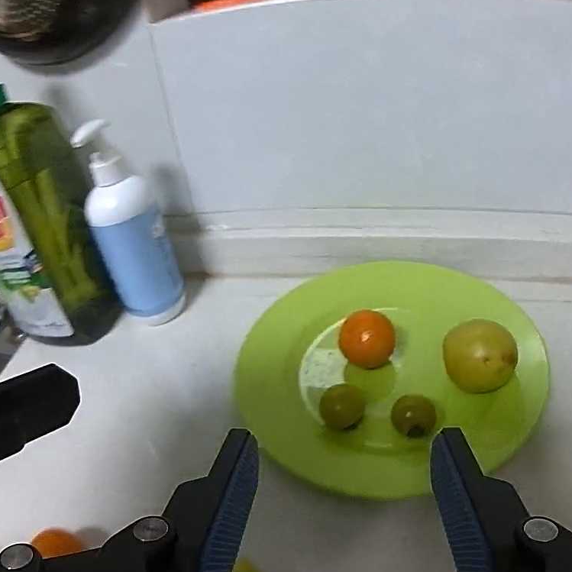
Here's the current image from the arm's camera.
### With respect to the lime green plate at x=521, y=421, what is the relative position of the yellow-green pear at x=481, y=356 along the camera's left/right, up/down and forward/back axes?
left: 25 mm, up: 41 mm and forward: 10 mm

### Would the yellow-green pear be too wide to fit between fingers spread 100 mm apart?
no

